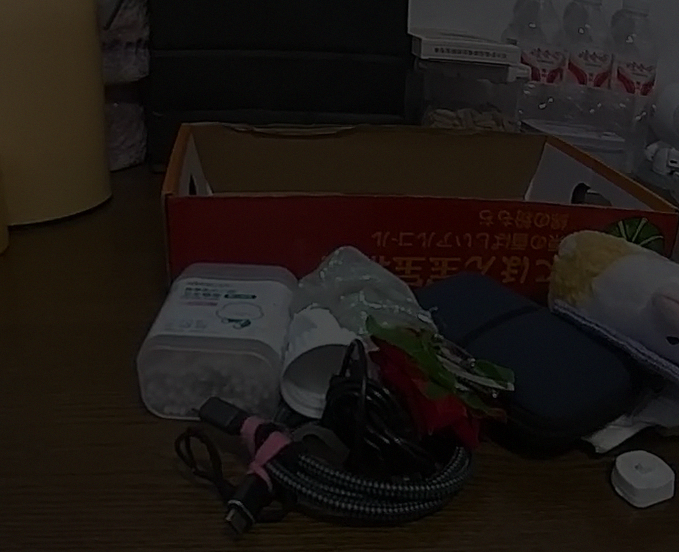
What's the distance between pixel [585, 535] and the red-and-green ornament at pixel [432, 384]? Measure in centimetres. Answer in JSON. {"answer_cm": 8.6}
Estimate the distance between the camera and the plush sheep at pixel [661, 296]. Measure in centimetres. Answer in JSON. {"answer_cm": 31.8}
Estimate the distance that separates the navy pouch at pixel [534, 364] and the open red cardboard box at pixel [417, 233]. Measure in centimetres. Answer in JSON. {"answer_cm": 13.1}
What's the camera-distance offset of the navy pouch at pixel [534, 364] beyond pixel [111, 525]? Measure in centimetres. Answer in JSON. {"answer_cm": 6.2}
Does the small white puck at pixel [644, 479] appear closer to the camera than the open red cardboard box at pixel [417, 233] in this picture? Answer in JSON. {"answer": true}
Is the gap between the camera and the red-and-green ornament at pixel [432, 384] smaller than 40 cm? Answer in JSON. {"answer": true}
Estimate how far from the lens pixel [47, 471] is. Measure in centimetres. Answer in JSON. {"answer_cm": 28.1}
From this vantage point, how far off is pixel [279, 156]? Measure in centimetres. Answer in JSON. {"answer_cm": 62.0}
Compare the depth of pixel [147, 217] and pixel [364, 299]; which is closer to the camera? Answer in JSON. {"answer": "pixel [364, 299]"}
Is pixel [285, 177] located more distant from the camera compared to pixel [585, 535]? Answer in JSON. {"answer": true}
